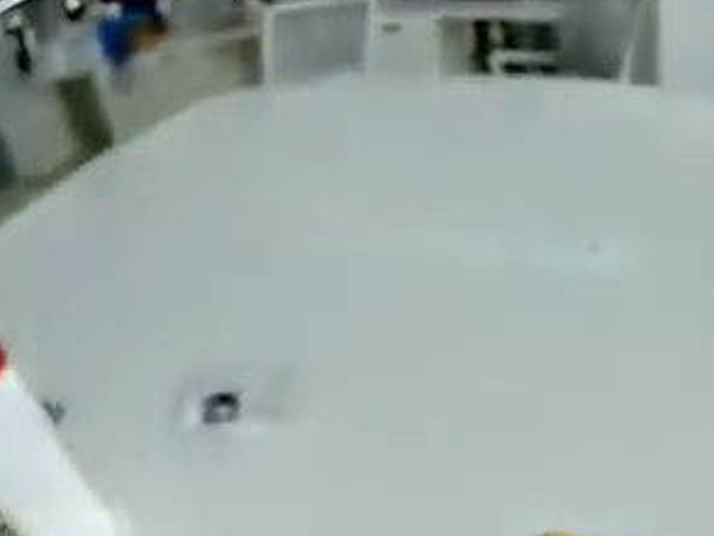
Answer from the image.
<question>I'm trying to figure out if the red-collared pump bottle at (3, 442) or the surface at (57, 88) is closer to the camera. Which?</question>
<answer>the red-collared pump bottle at (3, 442)</answer>
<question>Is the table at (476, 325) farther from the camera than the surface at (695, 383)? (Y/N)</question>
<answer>Y</answer>
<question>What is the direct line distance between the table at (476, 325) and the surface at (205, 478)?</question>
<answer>17.9 centimetres</answer>
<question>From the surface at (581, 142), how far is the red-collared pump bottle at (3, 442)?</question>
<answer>60.7 centimetres</answer>
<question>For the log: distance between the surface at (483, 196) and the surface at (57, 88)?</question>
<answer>342.9 centimetres</answer>
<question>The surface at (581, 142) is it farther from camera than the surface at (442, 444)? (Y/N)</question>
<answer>Y</answer>
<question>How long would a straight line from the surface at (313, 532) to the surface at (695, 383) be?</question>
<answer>22.3 centimetres</answer>
